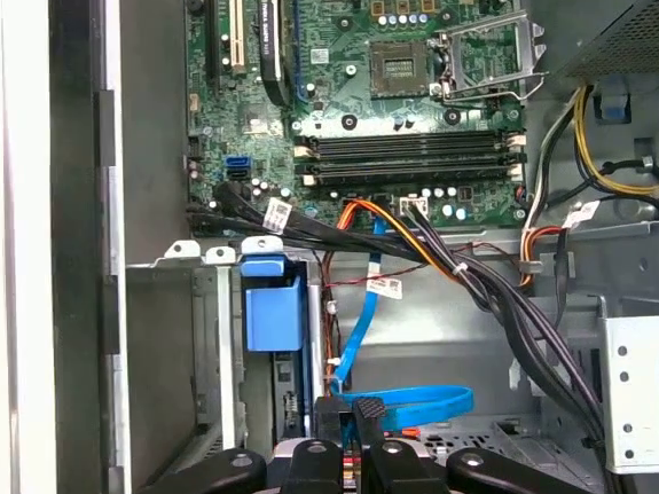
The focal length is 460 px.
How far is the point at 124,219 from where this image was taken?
0.186m

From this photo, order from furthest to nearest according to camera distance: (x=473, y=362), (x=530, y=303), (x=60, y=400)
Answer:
(x=473, y=362)
(x=530, y=303)
(x=60, y=400)

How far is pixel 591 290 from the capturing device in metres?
0.251

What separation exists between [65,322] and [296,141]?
0.192 meters

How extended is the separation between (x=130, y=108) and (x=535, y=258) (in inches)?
10.42

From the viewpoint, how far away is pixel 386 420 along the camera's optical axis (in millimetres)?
167

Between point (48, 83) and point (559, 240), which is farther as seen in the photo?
point (559, 240)

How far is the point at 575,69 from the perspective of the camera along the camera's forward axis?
0.947 ft

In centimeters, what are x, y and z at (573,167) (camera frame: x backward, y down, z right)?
(-33.7, -5.8, 18.0)

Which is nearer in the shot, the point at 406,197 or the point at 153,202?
the point at 153,202

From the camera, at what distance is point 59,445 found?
0.566 ft

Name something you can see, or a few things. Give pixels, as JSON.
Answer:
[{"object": "looped blue data cable", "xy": [406, 404]}]

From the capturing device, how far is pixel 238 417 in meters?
0.194

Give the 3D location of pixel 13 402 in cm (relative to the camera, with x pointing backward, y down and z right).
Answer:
(-35.1, 12.4, -25.1)

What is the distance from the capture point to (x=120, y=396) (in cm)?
18.0

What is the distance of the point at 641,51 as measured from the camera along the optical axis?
26.8 centimetres

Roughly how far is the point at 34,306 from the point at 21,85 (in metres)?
0.181

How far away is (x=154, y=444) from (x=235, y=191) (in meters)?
0.150
